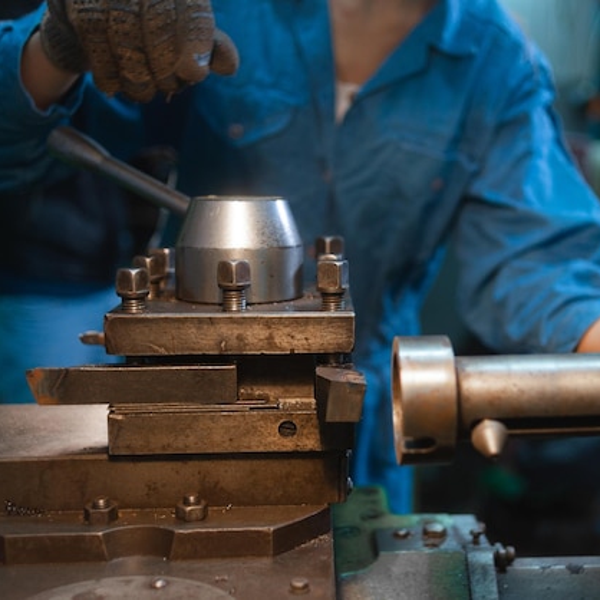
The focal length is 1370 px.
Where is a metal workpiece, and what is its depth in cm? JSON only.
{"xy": [564, 396], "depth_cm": 74.9}
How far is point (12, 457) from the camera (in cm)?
89.2
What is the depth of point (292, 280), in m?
0.94
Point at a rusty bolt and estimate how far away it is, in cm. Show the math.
Pixel: (332, 282)
Opposite edges: (330, 254), (333, 310)
Apparent span = √((333 - 330)² + (310 - 254)²) = 56 px
Real span ≈ 3.7 cm
Depth = focal length · real span / apparent span = 1370 · 3.7 / 56 = 90.5 cm
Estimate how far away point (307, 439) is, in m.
0.88
